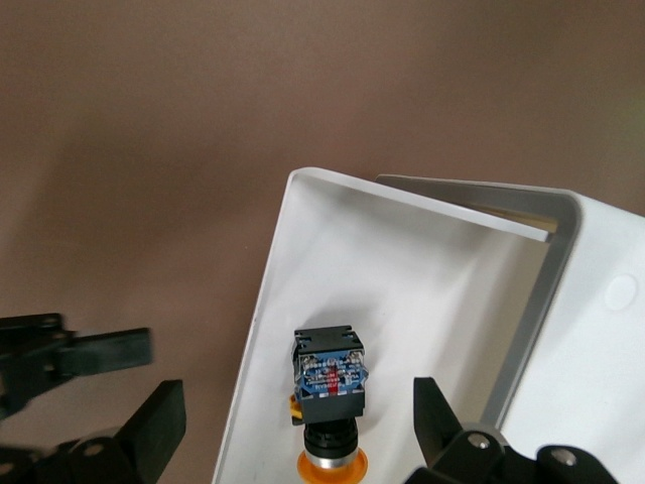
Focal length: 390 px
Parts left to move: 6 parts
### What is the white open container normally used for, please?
It is normally used for holding or storing items.

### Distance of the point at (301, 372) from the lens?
20.1cm

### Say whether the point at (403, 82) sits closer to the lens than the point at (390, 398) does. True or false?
false

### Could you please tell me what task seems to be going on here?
The gripper seems to be picking up or placing an electrical part at a white container.

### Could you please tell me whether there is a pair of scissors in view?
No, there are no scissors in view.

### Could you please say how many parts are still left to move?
6 parts

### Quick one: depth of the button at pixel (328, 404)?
20.5cm

